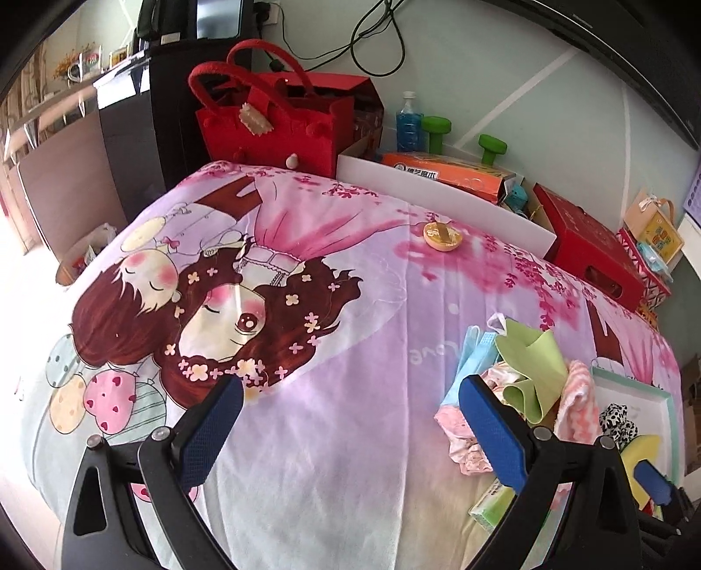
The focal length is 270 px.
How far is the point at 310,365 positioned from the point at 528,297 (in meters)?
0.289

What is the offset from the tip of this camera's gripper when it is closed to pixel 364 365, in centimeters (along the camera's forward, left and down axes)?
(8.4, -1.2, 1.7)

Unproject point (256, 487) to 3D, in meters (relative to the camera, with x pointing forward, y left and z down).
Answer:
(0.143, 0.063, 0.126)

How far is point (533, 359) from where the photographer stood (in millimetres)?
189

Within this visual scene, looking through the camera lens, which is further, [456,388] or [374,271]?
[374,271]

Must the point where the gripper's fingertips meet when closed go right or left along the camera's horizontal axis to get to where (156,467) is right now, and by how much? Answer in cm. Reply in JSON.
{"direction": "left", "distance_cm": 5.2}

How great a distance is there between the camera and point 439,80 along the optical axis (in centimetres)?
46.7

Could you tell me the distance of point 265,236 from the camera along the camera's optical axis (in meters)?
0.299

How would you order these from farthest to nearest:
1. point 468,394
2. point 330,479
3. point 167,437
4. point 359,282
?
point 359,282 > point 330,479 > point 468,394 > point 167,437

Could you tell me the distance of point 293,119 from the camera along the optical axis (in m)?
0.353

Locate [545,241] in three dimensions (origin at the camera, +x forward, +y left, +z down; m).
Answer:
(0.373, -0.344, -0.106)

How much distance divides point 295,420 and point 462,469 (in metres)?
0.132

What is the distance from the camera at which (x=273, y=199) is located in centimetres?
35.1

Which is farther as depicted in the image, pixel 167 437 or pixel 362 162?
pixel 362 162

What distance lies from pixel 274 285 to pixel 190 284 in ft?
0.291

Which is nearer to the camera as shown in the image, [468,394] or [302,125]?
[468,394]

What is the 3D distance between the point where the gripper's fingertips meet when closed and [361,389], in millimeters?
78

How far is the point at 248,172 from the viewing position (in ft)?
1.316

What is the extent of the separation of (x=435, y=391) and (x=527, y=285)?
0.226 metres

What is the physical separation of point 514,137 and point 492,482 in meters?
0.730

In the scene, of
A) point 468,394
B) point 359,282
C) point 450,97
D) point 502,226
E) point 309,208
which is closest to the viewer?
point 468,394

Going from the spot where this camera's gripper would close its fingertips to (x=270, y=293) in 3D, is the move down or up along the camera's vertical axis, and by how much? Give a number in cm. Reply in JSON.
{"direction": "up", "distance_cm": 4.3}

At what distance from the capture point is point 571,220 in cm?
42.5

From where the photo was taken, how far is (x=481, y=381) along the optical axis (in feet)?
0.324

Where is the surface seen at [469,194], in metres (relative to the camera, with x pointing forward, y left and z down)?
(0.382, -0.195, -0.175)

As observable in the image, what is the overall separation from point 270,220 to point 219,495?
30.0 cm

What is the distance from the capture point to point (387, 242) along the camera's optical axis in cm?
32.4
